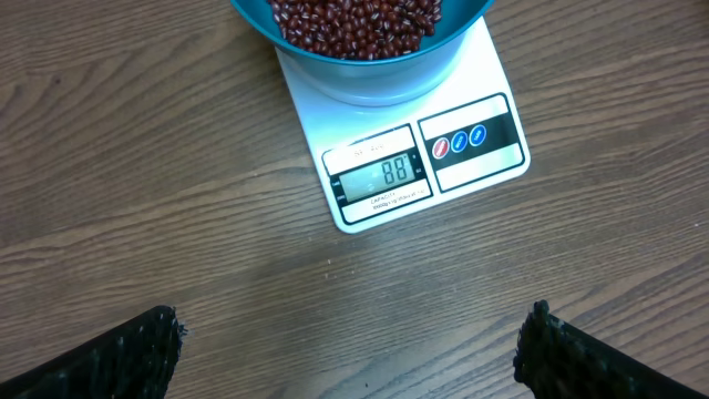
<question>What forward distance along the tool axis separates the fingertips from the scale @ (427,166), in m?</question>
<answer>around 0.175 m</answer>
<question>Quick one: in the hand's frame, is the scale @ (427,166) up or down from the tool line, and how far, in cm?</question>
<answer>down 2.1 cm</answer>
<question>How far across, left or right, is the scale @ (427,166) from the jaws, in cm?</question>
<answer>right 5.2 cm</answer>
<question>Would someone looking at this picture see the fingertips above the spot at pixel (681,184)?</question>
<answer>no</answer>
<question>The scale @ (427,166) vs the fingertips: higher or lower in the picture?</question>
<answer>higher</answer>
